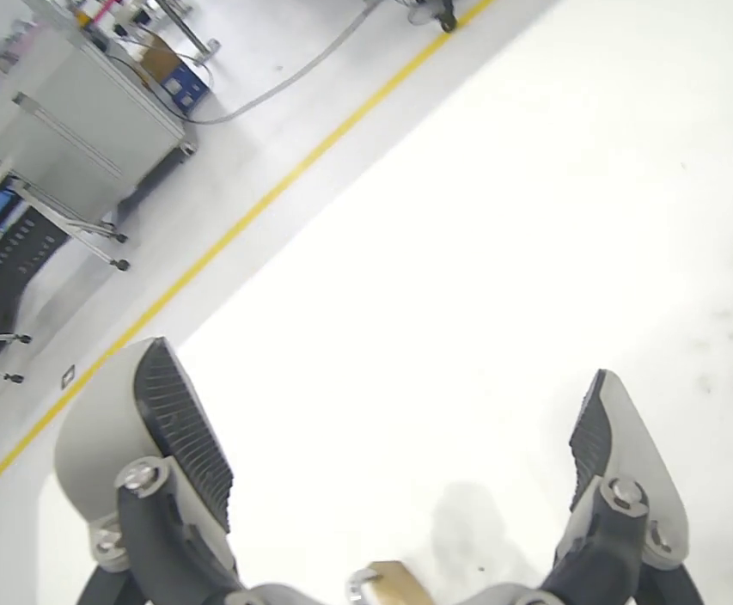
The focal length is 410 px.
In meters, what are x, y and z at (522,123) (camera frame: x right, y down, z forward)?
(0.128, -0.148, 0.347)

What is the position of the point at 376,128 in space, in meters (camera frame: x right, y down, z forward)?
(0.047, -0.742, 1.856)

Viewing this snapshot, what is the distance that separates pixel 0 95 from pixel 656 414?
11.031 feet

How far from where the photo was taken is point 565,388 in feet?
0.72

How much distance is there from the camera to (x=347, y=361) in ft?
1.02

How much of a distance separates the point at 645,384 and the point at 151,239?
110.29 inches

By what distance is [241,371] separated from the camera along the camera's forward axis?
0.37 m

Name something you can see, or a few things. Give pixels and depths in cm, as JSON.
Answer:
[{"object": "lock", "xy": [390, 588], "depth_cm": 18.8}]

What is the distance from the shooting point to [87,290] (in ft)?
8.93

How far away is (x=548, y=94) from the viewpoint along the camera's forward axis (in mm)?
348

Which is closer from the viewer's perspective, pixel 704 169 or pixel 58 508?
pixel 704 169

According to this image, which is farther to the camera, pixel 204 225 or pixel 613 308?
pixel 204 225

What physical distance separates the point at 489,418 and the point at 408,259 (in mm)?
148

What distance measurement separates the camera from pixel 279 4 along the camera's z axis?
145.06 inches

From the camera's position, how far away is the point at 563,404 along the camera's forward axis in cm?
21.6

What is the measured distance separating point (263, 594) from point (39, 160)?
331.3 cm

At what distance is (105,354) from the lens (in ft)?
7.13

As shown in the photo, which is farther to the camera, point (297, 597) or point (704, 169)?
point (704, 169)
